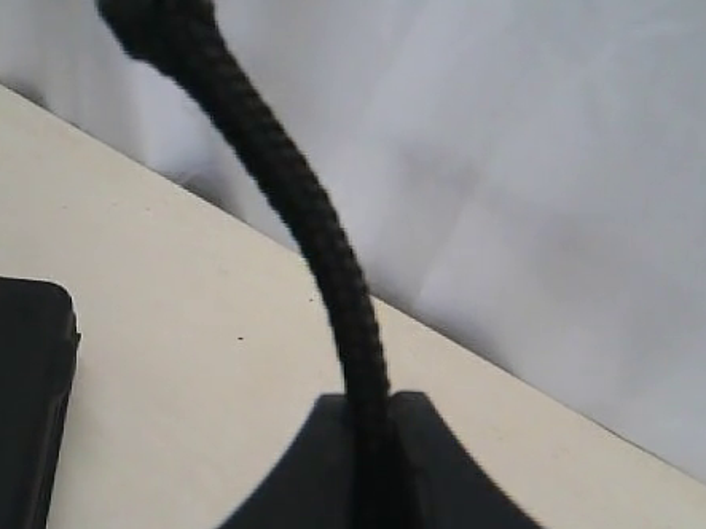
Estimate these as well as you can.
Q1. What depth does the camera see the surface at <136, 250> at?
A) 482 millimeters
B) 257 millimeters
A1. A

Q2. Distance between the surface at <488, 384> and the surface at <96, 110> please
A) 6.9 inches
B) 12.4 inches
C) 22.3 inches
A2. B

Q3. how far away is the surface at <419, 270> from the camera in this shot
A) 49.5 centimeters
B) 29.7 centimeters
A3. A

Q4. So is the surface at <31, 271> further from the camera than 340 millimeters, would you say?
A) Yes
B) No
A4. A

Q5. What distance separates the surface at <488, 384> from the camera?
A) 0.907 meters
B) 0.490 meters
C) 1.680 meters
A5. B

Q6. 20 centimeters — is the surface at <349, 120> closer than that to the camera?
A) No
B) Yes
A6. A

